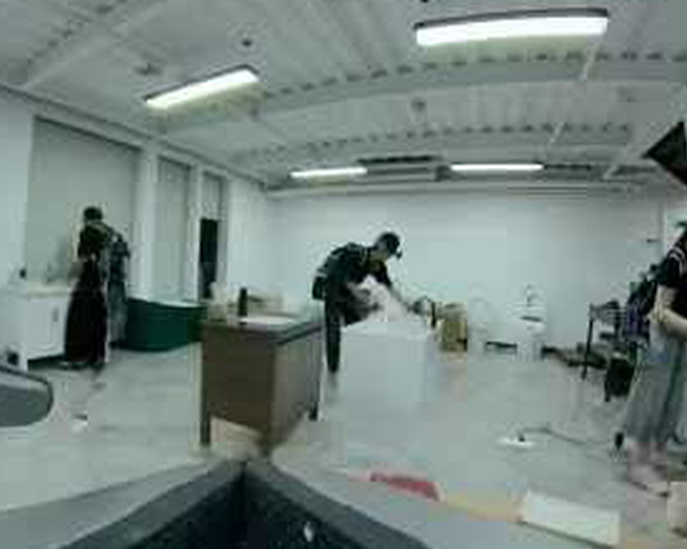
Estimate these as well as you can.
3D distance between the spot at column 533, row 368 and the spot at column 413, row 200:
308 centimetres
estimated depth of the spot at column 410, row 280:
627 centimetres
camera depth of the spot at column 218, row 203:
580 centimetres
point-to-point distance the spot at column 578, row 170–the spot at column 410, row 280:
301 centimetres
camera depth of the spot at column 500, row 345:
577 centimetres
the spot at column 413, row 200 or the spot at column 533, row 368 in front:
The spot at column 533, row 368
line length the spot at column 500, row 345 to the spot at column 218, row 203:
493 centimetres
